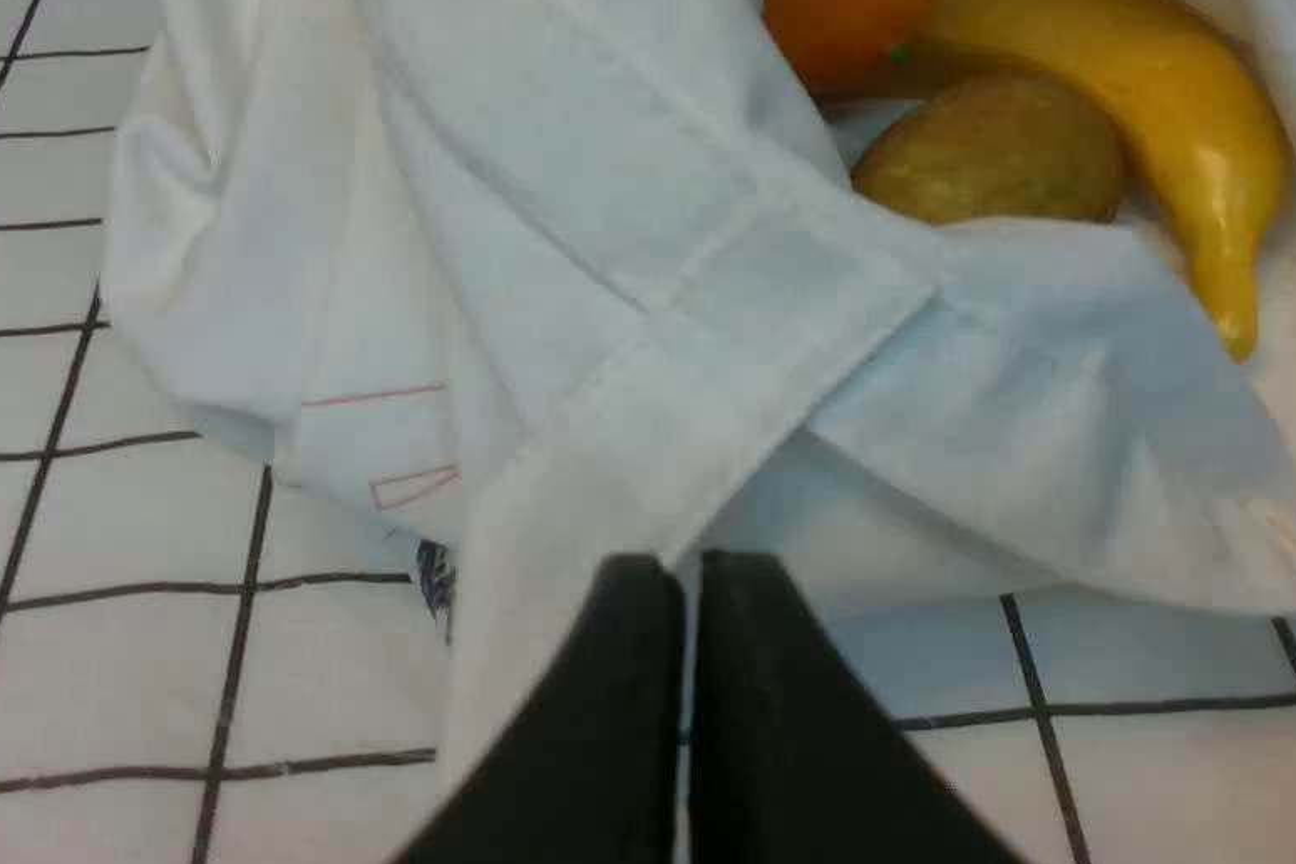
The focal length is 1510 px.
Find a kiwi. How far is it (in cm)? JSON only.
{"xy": [1003, 151], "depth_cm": 31.5}
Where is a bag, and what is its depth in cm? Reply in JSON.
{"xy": [511, 282], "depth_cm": 20.6}
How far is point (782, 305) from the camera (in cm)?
20.1
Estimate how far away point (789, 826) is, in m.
0.078
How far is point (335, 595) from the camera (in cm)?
29.1
